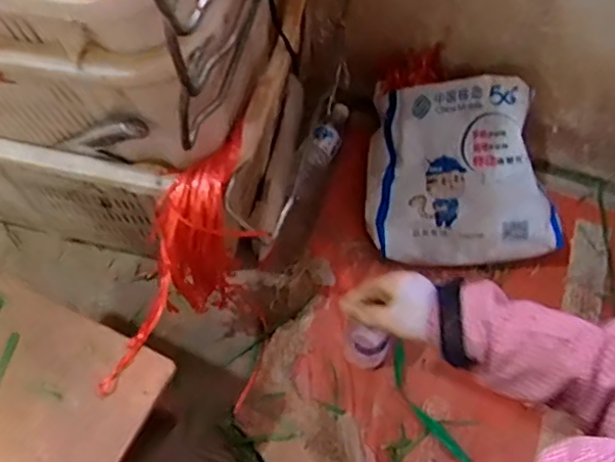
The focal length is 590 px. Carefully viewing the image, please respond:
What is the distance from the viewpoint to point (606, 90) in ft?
2.995

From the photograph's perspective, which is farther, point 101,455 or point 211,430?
point 211,430

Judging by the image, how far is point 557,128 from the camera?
980mm

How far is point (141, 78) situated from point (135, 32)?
4.9 cm

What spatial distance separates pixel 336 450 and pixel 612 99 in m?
0.684

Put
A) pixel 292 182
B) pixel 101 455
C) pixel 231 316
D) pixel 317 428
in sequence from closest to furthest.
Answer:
pixel 101 455 < pixel 317 428 < pixel 231 316 < pixel 292 182

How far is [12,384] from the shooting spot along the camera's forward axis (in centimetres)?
60.5

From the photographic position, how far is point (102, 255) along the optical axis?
3.165 ft

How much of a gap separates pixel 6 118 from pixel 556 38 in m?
0.735

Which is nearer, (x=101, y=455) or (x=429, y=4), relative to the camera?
(x=101, y=455)

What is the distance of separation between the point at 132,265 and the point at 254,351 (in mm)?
248

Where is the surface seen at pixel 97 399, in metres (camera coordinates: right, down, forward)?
(-0.215, 0.172, 0.603)

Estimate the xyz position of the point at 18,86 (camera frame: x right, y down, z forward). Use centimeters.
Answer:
(-27.5, -13.8, 56.2)

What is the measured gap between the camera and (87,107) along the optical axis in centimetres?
57.2

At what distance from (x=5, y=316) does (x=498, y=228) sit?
66.8 cm

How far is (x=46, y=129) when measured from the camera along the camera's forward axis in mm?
632

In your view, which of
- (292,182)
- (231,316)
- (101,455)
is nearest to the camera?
(101,455)

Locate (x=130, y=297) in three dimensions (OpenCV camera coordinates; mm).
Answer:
(-283, 107, 941)

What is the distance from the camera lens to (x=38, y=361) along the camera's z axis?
2.027 feet

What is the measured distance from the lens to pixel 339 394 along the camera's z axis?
2.887ft

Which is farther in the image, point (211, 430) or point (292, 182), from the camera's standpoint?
point (292, 182)

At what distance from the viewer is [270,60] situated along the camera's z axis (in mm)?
730

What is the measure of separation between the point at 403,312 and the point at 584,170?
0.684 meters
